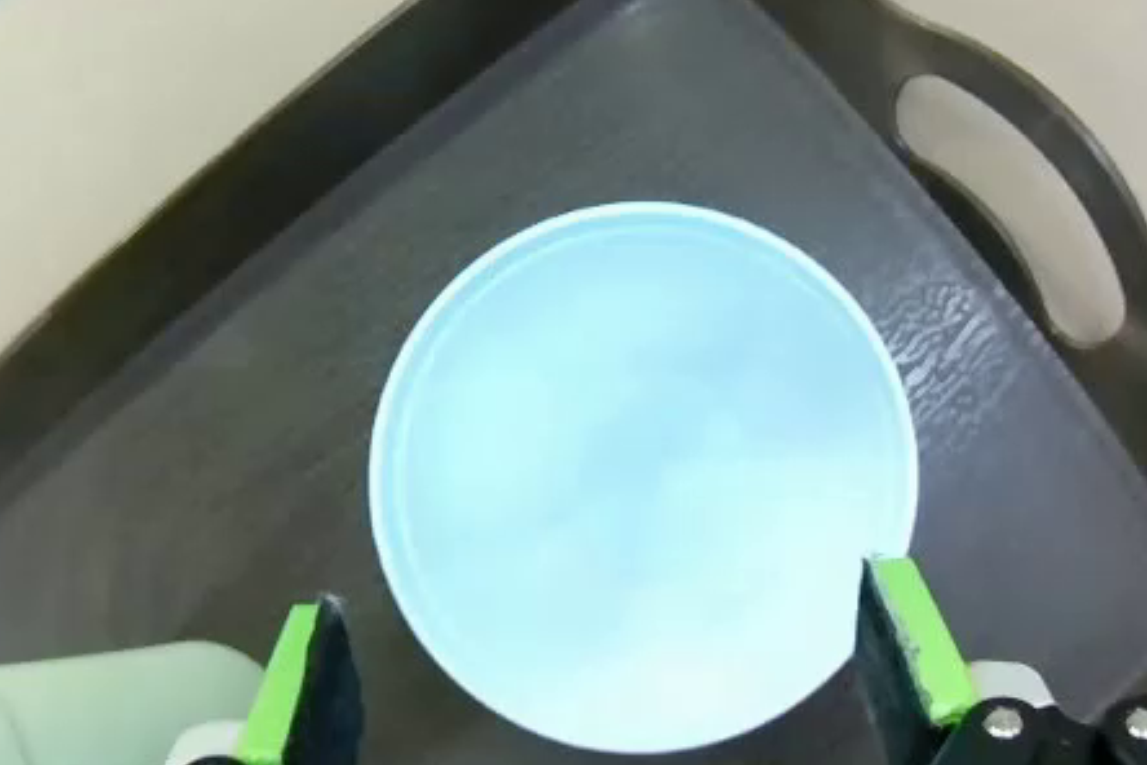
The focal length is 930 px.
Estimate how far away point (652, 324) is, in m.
0.194
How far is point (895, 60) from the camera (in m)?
0.230
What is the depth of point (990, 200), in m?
0.231
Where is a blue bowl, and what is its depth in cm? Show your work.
Location: (644, 440)
Edges: (510, 716), (769, 234)
Span in pixels = sqrt((769 - 510)**2 + (716 - 234)**2) = 547 px
True span ~ 11.3 cm
Distance from the camera = focal length * true span / span in pixels = 930 * 11.3 / 547 = 19.2 cm
